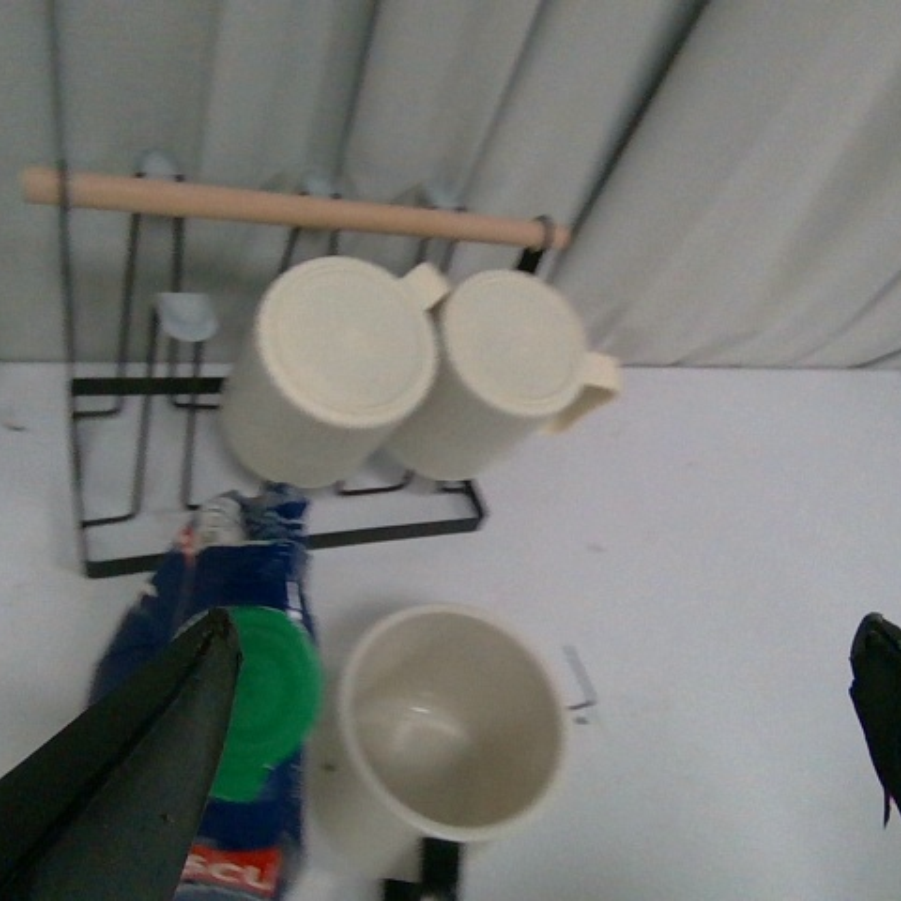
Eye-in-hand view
Along its own axes, the gripper should go toward the cup at pixel 449,723 by 1.5 cm to the left and 22.4 cm down.
The approach depth from the fingertips to the cup at pixel 449,723 is about 17.5 cm.
